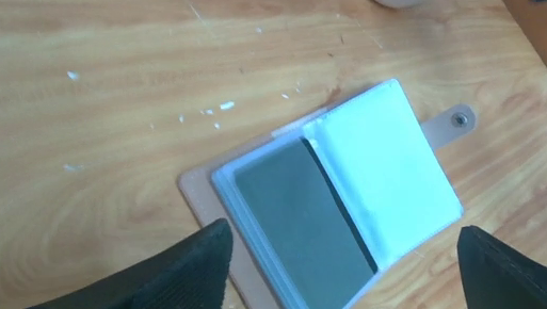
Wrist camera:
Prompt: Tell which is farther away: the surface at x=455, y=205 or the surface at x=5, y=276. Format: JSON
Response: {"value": "surface at x=455, y=205"}

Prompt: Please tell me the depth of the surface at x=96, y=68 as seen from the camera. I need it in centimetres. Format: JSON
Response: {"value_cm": 22}

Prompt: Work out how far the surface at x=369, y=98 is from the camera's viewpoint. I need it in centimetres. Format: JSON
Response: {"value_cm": 27}

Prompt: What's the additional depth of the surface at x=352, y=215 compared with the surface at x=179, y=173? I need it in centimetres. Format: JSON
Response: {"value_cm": 3}

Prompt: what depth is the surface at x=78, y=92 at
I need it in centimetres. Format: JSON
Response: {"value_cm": 21}

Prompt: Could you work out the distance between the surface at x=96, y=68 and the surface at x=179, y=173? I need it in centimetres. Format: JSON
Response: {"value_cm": 6}

